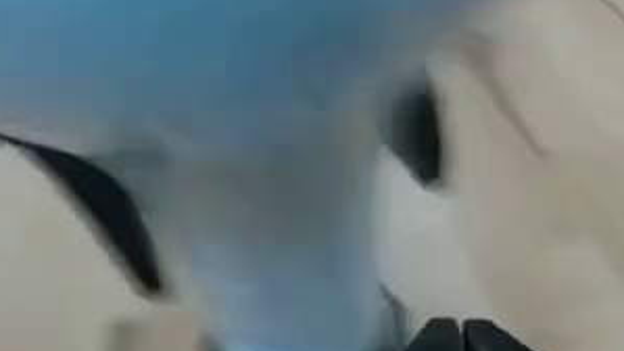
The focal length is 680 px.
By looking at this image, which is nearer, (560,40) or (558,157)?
(558,157)

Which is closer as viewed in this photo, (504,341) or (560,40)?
(504,341)

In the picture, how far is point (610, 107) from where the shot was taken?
0.918 feet

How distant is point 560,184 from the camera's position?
0.251 m

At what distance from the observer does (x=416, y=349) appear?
0.088m

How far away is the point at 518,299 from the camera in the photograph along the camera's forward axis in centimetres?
21.4

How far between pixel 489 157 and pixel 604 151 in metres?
0.046

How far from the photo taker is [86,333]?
238 millimetres

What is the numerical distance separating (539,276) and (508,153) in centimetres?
6.6

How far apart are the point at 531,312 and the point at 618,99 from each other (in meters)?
0.123

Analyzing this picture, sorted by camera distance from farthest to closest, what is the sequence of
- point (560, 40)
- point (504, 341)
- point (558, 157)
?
1. point (560, 40)
2. point (558, 157)
3. point (504, 341)

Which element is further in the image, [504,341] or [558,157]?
[558,157]

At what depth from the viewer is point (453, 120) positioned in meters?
0.290

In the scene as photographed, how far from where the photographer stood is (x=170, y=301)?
240 mm

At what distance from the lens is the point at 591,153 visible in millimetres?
261

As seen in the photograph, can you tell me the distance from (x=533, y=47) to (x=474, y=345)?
0.265 meters

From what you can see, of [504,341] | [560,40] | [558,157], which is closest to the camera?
[504,341]

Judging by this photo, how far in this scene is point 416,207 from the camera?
0.836 ft

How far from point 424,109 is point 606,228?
0.465 ft

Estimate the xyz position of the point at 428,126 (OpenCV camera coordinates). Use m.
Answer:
(0.021, -0.009, 0.121)

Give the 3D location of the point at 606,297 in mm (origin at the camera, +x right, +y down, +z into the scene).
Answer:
(96, 39, 208)

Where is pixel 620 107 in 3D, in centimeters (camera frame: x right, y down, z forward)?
(13.2, -2.9, 27.9)
